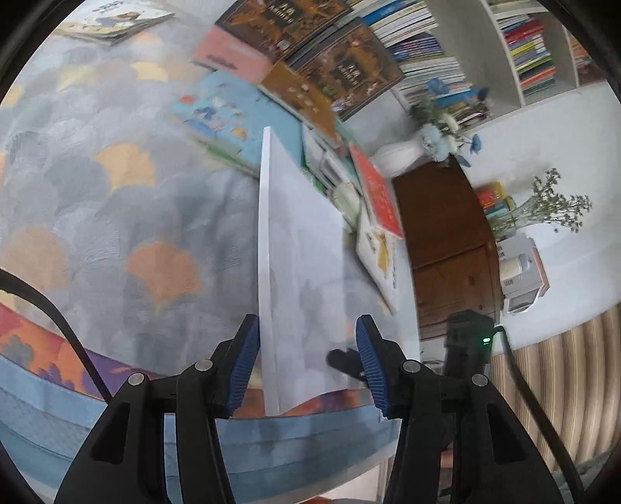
The depth at point <208, 194> is 185 mm.
Point <439, 355> appears at a camera distance of 1413 mm.
The distance from the camera to point <438, 380> is 62 mm.
In terms of distance to the camera, between point <501, 201> and point <441, 209> the larger belongs to point <501, 201>.
From the viewpoint of this photo, point <243, 164> is 221 mm away.
The depth at point <231, 159> is 214 mm.
The estimated distance from point <438, 380> to point <208, 194> is 200 mm.
